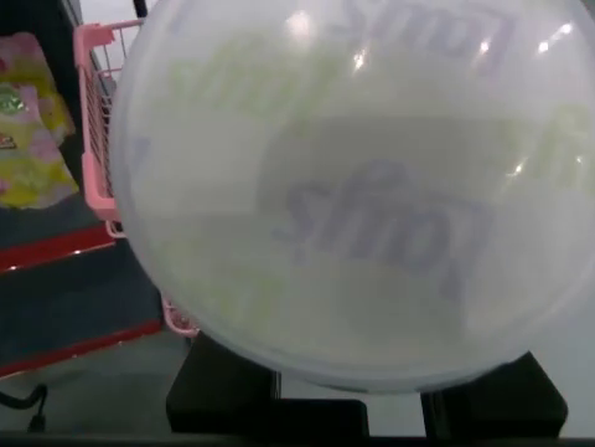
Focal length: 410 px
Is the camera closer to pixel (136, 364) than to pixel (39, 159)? No
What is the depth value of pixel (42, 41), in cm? 59.3
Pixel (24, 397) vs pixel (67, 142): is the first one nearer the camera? No
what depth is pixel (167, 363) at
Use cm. 104.2
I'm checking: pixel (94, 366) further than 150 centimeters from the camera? No
